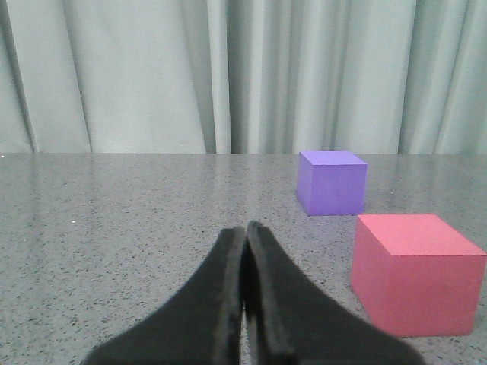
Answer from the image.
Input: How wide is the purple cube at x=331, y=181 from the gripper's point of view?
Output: 8.0cm
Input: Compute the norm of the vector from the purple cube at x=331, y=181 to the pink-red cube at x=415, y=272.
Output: 18.6cm
